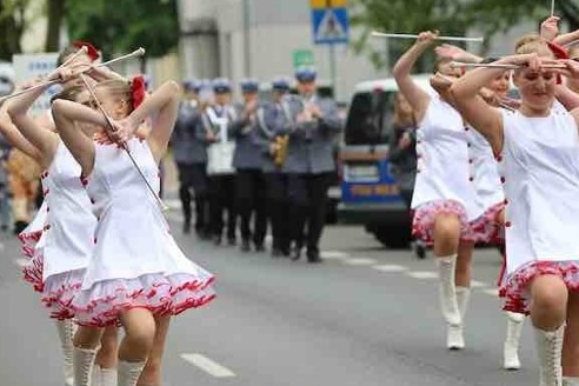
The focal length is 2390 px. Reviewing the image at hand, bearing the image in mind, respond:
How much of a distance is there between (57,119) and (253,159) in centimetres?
1835

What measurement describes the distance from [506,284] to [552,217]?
33 centimetres

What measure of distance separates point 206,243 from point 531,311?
802 inches

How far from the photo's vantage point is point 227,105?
2968 cm

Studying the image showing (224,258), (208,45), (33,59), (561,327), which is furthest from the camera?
(208,45)

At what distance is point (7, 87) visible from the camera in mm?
40481

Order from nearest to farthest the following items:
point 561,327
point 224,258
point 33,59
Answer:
1. point 561,327
2. point 224,258
3. point 33,59

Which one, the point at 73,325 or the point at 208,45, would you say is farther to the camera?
the point at 208,45

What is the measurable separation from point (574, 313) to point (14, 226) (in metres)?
23.8

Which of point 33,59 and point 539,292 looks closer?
point 539,292

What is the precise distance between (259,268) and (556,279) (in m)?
14.8

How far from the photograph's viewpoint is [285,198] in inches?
1024

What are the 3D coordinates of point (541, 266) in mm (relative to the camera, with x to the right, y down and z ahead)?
(1010, 295, 9549)

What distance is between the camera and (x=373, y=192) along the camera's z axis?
2619 cm

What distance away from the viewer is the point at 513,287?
968cm

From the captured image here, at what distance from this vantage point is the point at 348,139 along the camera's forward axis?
26.6 meters

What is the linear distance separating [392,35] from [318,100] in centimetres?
1540

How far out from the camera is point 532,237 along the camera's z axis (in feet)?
31.7

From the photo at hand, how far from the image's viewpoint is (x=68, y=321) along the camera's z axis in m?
11.9

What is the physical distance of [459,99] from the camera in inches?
379

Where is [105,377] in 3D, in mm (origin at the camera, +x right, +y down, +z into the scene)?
(-806, 806, 10504)

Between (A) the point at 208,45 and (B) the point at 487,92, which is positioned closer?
(B) the point at 487,92

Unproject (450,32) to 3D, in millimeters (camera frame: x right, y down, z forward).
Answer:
(2739, -2739, 40696)
